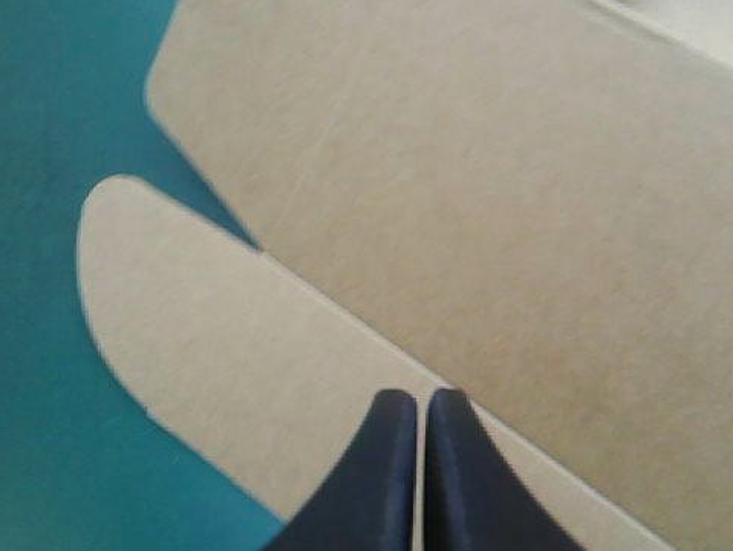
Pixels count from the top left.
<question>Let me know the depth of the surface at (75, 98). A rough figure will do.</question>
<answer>About 0.43 m</answer>
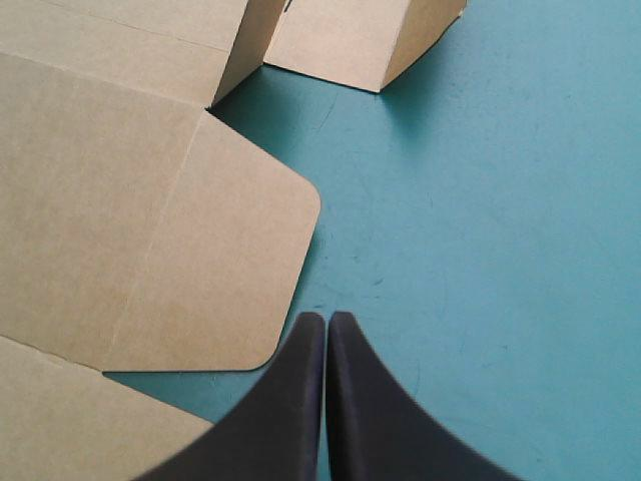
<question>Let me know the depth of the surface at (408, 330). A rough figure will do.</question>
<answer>About 0.32 m</answer>
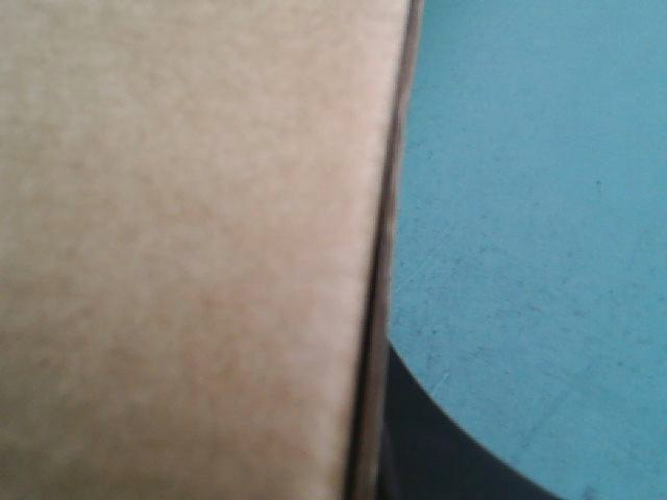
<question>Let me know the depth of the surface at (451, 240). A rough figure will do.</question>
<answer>About 0.24 m</answer>
